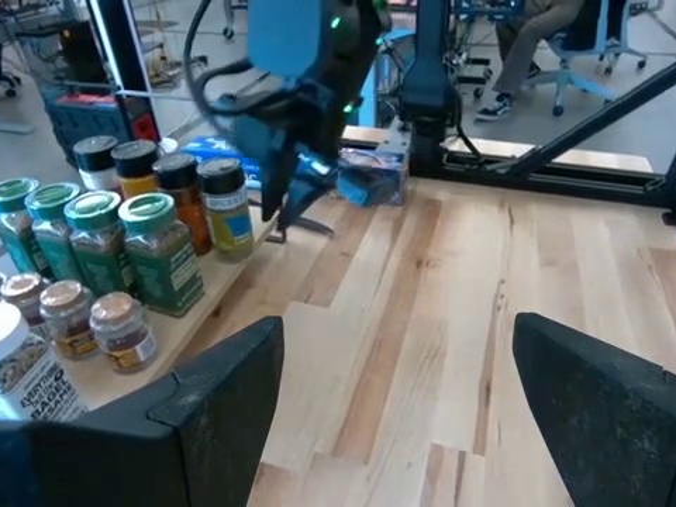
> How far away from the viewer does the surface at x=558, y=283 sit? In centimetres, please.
About 52.3 centimetres
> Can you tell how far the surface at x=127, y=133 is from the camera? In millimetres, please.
About 2556 millimetres
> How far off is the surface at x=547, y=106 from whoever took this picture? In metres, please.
About 3.513 metres
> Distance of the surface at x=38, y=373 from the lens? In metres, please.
About 0.292 metres
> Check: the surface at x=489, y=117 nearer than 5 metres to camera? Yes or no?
Yes
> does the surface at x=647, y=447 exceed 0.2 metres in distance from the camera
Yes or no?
No
